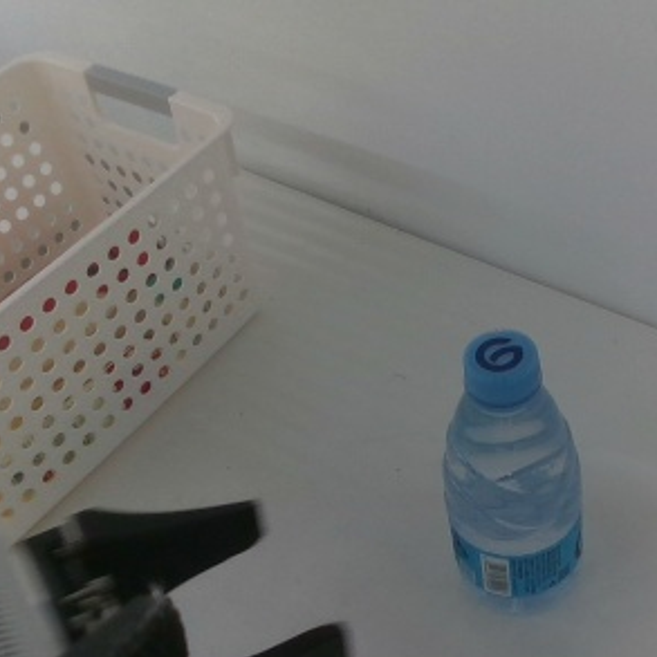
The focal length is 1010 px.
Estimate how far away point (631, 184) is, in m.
0.588
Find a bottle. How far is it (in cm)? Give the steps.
Position in the image: (510, 463)
Opposite edges: (444, 469), (576, 465)
Apparent size = sqrt((576 - 444)**2 + (469 - 465)**2) = 132 px
Actual size ~ 5.9 cm
Distance = focal length * actual size / apparent size = 1010 * 5.9 / 132 = 45.1 cm
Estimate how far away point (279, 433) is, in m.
0.613
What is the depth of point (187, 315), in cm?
61.8
